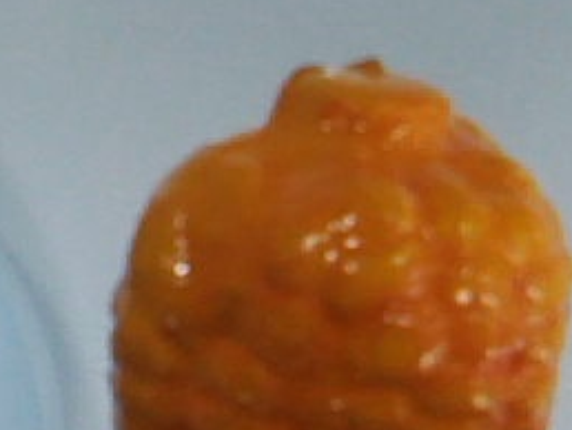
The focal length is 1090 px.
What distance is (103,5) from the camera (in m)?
0.28

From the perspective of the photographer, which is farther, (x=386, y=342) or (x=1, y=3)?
(x=1, y=3)

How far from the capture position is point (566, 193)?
264 mm

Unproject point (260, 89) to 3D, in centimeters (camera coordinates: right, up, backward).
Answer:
(-0.6, 3.1, -27.5)

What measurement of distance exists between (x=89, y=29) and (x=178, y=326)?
0.665 feet

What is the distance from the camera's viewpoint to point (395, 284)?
8.7 centimetres

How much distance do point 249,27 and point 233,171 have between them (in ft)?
0.62

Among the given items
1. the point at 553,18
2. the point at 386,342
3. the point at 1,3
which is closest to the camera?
the point at 386,342

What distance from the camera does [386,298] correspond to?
3.41 inches

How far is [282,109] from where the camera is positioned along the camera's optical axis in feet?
0.32

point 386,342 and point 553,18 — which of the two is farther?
point 553,18

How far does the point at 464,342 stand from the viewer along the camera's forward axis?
3.50 inches

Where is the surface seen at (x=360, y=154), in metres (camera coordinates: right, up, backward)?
(0.006, 0.005, -0.093)

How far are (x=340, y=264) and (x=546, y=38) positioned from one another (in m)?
0.19

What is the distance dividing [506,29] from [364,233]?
19.0cm

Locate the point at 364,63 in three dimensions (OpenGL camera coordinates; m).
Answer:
(0.019, 0.036, -0.262)

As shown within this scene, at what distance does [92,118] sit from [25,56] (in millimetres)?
23

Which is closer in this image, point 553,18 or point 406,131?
point 406,131

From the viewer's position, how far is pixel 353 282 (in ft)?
0.28

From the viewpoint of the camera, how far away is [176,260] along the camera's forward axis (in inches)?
3.58

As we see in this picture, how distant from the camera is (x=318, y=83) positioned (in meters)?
0.10

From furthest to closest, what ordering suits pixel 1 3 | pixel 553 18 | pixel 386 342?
pixel 1 3 → pixel 553 18 → pixel 386 342
